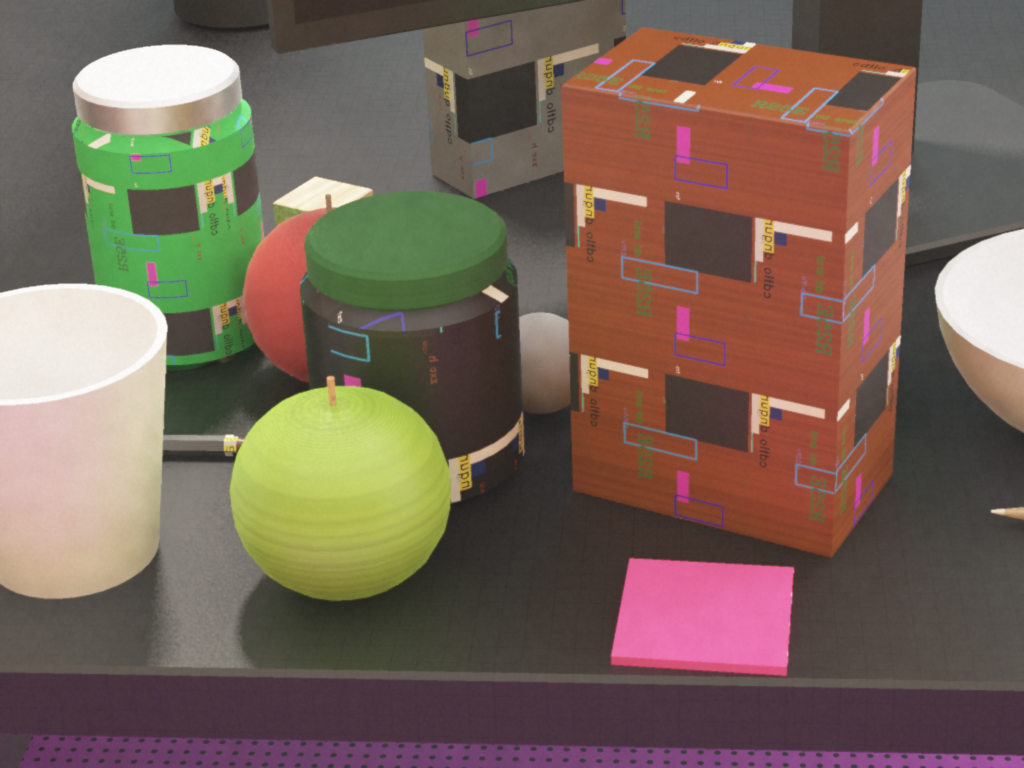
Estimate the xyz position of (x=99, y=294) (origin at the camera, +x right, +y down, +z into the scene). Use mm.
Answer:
(-147, -32, 743)

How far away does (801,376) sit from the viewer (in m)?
0.699

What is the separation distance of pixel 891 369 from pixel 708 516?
84 millimetres

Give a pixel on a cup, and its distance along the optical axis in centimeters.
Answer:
[79,439], 68.7 centimeters

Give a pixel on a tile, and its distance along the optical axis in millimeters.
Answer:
(705, 617), 695 millimeters

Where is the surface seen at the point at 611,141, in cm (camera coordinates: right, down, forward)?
(3.3, -8.1, 69.4)

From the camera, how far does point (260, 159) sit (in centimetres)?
106.0

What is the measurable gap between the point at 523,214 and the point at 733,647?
14.09 inches

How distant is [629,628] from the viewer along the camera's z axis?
691mm

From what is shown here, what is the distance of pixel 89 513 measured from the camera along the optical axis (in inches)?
27.81

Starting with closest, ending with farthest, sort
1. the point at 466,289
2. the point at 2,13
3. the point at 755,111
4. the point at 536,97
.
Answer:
1. the point at 755,111
2. the point at 466,289
3. the point at 536,97
4. the point at 2,13

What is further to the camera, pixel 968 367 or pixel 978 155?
pixel 978 155

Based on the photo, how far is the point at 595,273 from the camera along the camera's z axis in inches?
28.43

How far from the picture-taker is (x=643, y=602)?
27.72 inches

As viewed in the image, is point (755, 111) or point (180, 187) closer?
point (755, 111)

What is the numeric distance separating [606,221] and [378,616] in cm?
15.6

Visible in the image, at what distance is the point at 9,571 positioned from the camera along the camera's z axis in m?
0.724

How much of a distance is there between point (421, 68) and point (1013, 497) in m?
0.518

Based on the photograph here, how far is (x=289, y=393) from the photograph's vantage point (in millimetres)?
847
